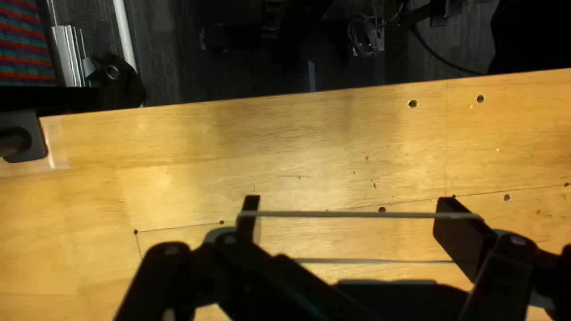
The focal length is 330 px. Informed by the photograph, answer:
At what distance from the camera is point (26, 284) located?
1.356ft

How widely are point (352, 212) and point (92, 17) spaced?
1.197m

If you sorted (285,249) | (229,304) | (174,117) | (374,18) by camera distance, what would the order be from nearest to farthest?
(229,304), (174,117), (285,249), (374,18)

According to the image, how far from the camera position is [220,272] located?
0.367 ft

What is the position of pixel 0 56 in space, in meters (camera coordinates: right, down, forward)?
(-0.752, -0.276, 0.859)

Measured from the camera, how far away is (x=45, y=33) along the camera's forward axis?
106.8 cm

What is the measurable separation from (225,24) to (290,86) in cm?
31.5

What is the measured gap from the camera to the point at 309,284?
86mm

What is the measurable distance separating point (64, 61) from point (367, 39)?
1.027 meters

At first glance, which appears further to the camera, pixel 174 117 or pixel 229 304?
pixel 174 117

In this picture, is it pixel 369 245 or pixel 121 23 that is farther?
pixel 121 23

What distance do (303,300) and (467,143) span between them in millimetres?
386

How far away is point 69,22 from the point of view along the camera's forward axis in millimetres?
1137

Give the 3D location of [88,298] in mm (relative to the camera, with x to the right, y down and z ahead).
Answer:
(-254, 175, 421)

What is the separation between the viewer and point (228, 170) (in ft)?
1.285

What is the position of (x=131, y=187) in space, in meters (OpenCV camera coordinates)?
(-0.186, 0.031, 0.391)

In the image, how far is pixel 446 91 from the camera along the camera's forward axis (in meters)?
0.382

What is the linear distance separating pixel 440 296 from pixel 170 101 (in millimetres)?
1243

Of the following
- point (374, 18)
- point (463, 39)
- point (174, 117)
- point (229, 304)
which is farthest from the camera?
point (463, 39)

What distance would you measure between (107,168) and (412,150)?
14.31 inches

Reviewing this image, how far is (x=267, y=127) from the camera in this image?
38.3 cm

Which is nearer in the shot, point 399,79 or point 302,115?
point 302,115

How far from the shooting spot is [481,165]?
403mm
